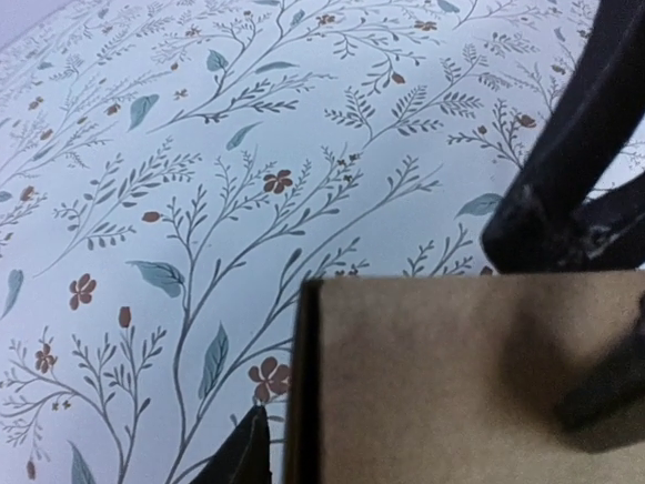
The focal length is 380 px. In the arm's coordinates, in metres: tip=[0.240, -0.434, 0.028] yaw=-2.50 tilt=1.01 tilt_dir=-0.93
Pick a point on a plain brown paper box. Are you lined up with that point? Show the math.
Plain brown paper box: at (425, 406)
Where the gripper would land if lowered straight down: (343, 425)
Error right in the image ≈ 0.009 m
Error up in the image ≈ -0.002 m
Image right, in the arm's axes = (cos(yaw), sin(yaw)) = (cos(-2.50), sin(-2.50)) = (-0.801, -0.598)
Image up, in the arm's axes = (-sin(yaw), cos(yaw)) = (0.598, -0.801)
Move = error right · image right + error up · image up = 0.009 · (-0.801, -0.598) + (-0.002) · (0.598, -0.801) = (-0.008, -0.004) m
Target = tip + move = (0.240, -0.434) + (-0.008, -0.004) = (0.232, -0.438) m
Length of the move = √((-0.008)² + (-0.004)²) = 0.009 m
Lined up (within 0.02 m)? 0.009 < 0.02, so yes
